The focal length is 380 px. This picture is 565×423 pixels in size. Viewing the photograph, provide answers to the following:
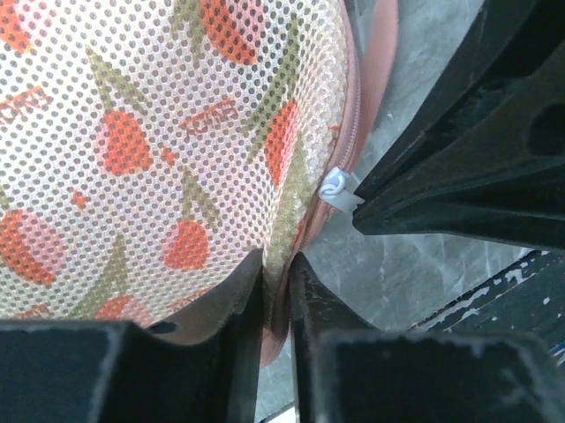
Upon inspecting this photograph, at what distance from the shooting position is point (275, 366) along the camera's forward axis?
20.6cm

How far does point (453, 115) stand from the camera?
91mm

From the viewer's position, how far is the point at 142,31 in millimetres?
127

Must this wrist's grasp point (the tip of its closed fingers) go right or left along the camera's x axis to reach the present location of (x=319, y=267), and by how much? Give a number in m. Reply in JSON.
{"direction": "right", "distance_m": 0.021}

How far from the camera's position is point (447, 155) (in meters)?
0.088

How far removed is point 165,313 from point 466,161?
5.03 inches

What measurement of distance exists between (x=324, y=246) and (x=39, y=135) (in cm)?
13.0

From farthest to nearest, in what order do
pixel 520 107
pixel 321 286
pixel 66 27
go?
pixel 66 27 > pixel 321 286 > pixel 520 107

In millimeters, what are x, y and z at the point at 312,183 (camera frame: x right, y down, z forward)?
(9, -8, 117)

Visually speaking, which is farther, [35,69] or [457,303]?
[457,303]

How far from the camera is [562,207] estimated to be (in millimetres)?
87

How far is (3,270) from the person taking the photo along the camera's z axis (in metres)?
0.142

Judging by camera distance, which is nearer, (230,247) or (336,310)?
(336,310)

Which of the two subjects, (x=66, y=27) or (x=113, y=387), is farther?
(x=66, y=27)

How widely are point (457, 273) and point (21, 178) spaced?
0.205 meters

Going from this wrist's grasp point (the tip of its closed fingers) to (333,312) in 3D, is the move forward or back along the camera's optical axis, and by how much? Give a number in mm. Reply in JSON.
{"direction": "back", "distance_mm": 63}

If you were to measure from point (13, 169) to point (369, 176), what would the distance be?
123mm

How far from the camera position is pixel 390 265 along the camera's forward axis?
20.0 cm

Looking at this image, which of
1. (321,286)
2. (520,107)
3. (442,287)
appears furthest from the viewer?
(442,287)

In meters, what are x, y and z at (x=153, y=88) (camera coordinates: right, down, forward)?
(-0.045, -0.043, 0.133)

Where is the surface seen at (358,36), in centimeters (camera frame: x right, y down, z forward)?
(3.6, -8.2, 17.6)

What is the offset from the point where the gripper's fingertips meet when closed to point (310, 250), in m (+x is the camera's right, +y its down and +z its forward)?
(0.016, 0.002, 0.046)

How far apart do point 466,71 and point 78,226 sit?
0.446 feet

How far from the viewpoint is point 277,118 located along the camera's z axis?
137 mm

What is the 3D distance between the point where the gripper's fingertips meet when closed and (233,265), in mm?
18

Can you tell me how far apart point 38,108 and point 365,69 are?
0.133 m

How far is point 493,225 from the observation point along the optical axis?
0.111m
